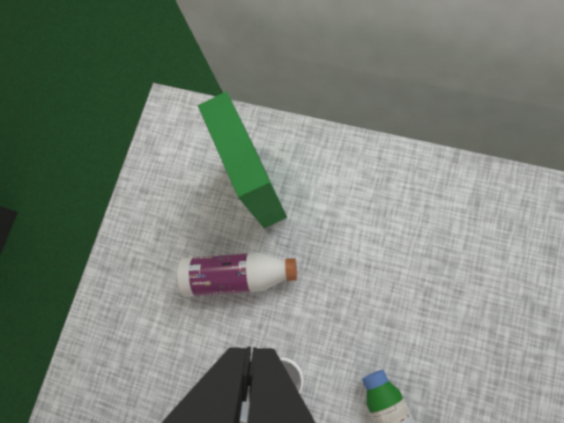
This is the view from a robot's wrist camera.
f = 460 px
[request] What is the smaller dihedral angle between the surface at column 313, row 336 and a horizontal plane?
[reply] ~0 degrees
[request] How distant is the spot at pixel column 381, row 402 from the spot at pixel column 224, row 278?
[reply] ~24.2 cm
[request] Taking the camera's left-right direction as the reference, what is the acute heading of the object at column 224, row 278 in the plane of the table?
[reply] ~3 degrees
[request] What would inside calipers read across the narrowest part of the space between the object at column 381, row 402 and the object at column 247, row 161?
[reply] ~23.3 cm
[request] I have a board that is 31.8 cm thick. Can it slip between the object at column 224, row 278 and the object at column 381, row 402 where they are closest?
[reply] No
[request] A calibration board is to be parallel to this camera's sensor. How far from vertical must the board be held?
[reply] ~75 degrees
